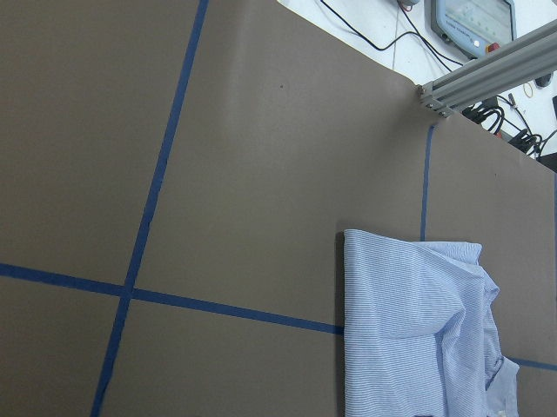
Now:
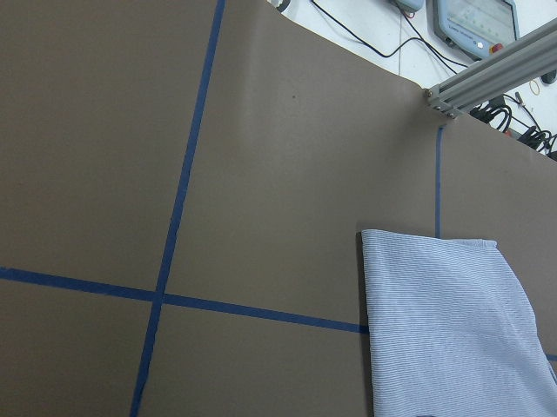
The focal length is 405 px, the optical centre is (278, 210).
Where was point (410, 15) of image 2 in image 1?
[407, 8]
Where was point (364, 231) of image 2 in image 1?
[345, 231]
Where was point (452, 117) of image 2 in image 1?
[445, 116]
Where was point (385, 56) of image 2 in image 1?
[380, 49]
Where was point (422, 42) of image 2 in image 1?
[418, 36]
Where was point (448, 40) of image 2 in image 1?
[445, 36]
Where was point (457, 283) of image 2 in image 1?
[439, 286]
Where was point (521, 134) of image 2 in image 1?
[512, 136]
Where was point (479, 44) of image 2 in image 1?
[476, 42]
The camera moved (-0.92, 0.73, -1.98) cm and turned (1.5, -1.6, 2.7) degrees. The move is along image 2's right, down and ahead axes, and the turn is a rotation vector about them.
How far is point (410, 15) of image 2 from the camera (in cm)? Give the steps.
In image 1: (407, 8)
Lens distortion: small
With the camera's turn undone = (407, 8) rotated by (-1.5, 1.6, -2.7) degrees = (408, 13)
Disparity in x = 408 - 410 = -2 px, too small to triangulate
Estimated depth ~ 88.2 cm
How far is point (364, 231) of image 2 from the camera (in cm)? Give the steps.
In image 1: (345, 231)
Lens distortion: small
With the camera's turn undone = (345, 231) rotated by (-1.5, 1.6, -2.7) degrees = (358, 238)
Disparity in y = 238 - 231 = 7 px, too small to triangulate
Estimated depth ~ 54.4 cm
